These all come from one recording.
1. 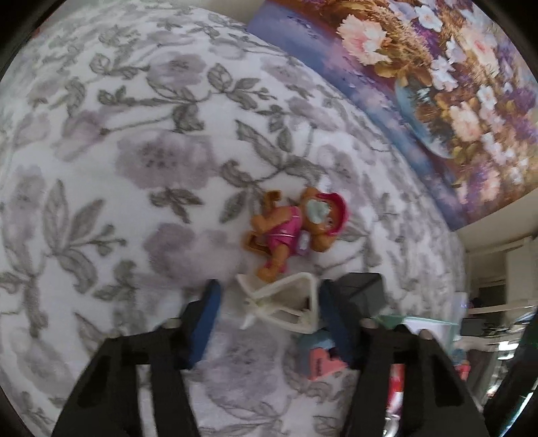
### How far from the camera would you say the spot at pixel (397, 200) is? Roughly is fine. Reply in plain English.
0.24 meters from the camera.

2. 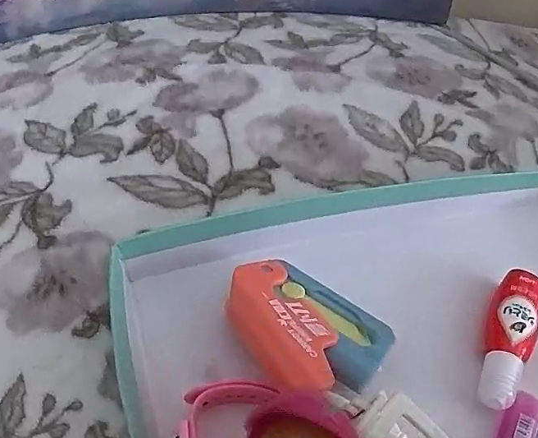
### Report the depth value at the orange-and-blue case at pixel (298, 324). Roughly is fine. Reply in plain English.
Its depth is about 0.20 meters.

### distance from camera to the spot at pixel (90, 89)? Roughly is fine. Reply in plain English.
0.34 meters, roughly.

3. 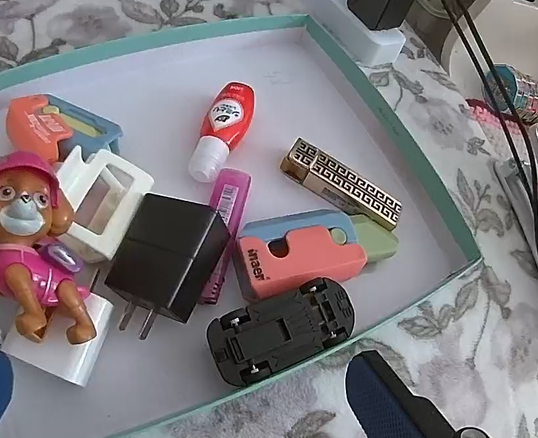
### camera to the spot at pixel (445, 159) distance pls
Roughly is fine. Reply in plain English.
Estimated at 0.32 meters.

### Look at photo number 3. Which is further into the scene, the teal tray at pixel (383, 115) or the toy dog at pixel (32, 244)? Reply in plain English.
The teal tray is further away.

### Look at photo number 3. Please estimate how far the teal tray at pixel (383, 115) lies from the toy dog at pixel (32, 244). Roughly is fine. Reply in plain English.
I'd say 0.25 meters.

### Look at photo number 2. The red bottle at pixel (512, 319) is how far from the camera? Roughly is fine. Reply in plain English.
0.22 meters.

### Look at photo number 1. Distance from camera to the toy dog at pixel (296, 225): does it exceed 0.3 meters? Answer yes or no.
no

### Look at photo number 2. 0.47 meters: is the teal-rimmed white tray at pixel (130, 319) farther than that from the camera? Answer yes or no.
no

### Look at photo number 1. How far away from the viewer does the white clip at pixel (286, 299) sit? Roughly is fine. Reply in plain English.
0.12 meters or so.

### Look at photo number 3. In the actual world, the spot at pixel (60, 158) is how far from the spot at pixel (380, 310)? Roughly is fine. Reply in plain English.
Looks like 0.20 meters.

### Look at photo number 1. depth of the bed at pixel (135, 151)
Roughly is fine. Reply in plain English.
I'd estimate 0.12 meters.

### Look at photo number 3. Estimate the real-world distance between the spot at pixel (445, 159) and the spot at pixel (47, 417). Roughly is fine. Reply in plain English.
About 0.34 meters.

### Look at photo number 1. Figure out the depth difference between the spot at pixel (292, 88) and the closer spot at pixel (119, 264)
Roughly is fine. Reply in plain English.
The spot at pixel (292, 88) is 0.10 meters farther back.

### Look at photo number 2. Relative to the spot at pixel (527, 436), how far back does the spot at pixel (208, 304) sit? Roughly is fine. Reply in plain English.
My estimate is 0.05 meters.

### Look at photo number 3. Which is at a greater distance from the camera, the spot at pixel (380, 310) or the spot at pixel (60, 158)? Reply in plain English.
It would be the spot at pixel (380, 310).

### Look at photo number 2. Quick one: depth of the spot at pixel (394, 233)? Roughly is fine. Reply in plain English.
The camera is 0.27 meters from the spot at pixel (394, 233).

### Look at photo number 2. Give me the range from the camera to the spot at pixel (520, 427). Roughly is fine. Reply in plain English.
Maybe 0.19 meters.

